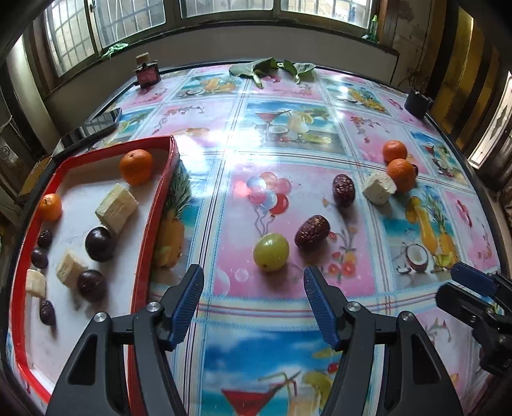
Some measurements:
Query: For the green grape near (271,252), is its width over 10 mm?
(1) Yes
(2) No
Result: 1
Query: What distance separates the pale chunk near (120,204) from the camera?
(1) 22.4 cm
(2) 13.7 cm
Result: 2
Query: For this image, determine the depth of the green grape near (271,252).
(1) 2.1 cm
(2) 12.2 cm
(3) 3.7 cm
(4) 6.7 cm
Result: 2
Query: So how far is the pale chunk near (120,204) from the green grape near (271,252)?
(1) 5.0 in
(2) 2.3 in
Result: 1
